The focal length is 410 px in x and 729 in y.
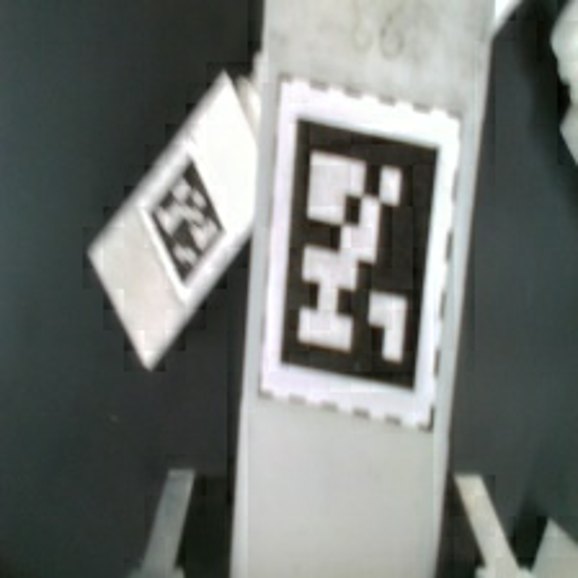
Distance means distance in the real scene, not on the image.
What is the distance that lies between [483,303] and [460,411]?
34 mm

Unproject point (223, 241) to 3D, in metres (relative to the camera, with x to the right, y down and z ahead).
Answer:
(-0.027, -0.009, 0.157)

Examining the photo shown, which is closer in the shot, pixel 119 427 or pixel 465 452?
pixel 119 427

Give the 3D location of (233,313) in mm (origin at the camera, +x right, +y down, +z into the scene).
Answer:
(-28, 8, 188)

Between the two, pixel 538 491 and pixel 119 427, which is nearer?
pixel 119 427

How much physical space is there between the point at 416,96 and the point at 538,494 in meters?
0.220

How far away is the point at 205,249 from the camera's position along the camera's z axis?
0.155 metres

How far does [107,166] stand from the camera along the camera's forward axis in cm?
17.3

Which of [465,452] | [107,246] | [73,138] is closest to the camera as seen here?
[107,246]

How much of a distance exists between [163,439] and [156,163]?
2.74 inches

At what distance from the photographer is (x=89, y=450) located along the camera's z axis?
0.179 meters

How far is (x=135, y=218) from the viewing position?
5.90 inches

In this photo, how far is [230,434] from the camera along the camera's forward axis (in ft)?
0.629

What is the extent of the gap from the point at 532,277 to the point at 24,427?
251mm

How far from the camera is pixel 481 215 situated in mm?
213

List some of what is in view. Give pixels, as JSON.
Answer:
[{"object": "held leg", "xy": [349, 233]}]

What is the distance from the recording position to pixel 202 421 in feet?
0.618

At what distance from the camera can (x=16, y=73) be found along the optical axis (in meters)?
0.164
